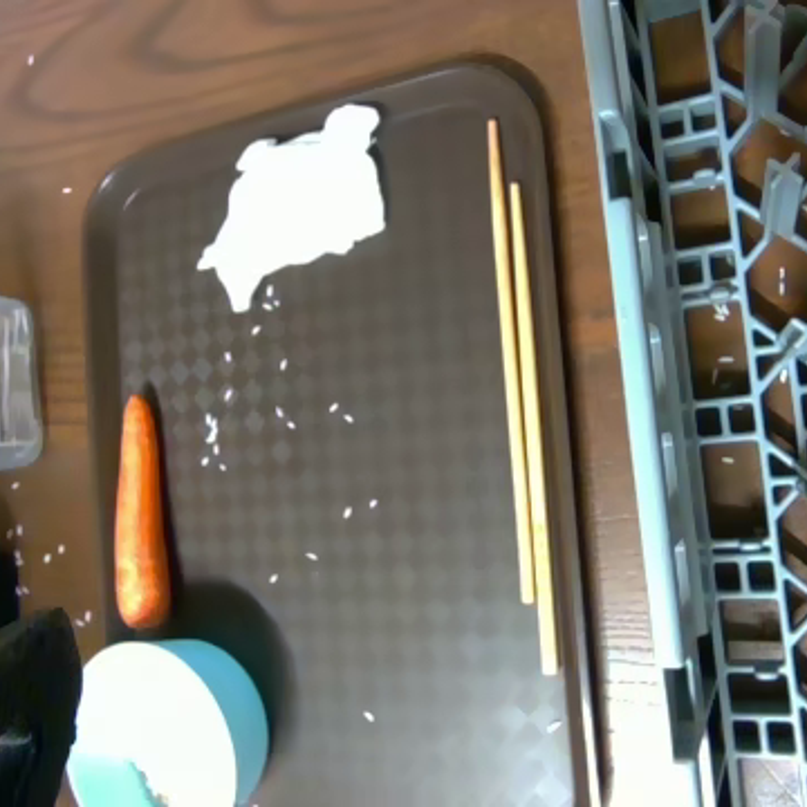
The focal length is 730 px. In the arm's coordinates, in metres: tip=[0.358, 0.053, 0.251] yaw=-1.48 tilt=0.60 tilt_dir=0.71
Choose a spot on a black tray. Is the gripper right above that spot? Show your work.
Black tray: at (382, 631)
Where the gripper would land: (637, 526)
Error right in the picture ~ -0.146 m
Error up in the picture ~ -0.074 m
Picture right, in the arm's axes = (cos(yaw), sin(yaw)) = (cos(-1.48), sin(-1.48)) = (0.091, -0.996)
Picture up, in the arm's axes = (-sin(yaw), cos(yaw)) = (0.996, 0.091)
Move = error right * picture right + error up * picture up = -0.146 * (0.091, -0.996) + (-0.074) * (0.996, 0.091) = (-0.087, 0.139) m
New position = tip + move = (0.358, 0.053) + (-0.087, 0.139) = (0.271, 0.192) m
Length of the move = sqrt((-0.087)**2 + 0.139**2) = 0.164 m
Lined up (within 0.02 m)? 0.164 >= 0.02, so no
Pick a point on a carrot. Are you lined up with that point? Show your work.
Carrot: at (142, 561)
Where the gripper would land: (637, 526)
Error right in the picture ~ -0.292 m
Error up in the picture ~ -0.045 m
Picture right, in the arm's axes = (cos(yaw), sin(yaw)) = (cos(-1.48), sin(-1.48)) = (0.091, -0.996)
Picture up, in the arm's axes = (-sin(yaw), cos(yaw)) = (0.996, 0.091)
Move = error right * picture right + error up * picture up = -0.292 * (0.091, -0.996) + (-0.045) * (0.996, 0.091) = (-0.071, 0.287) m
New position = tip + move = (0.358, 0.053) + (-0.071, 0.287) = (0.287, 0.340) m
Length of the move = sqrt((-0.071)**2 + 0.287**2) = 0.296 m
Lined up (within 0.02 m)? 0.296 >= 0.02, so no
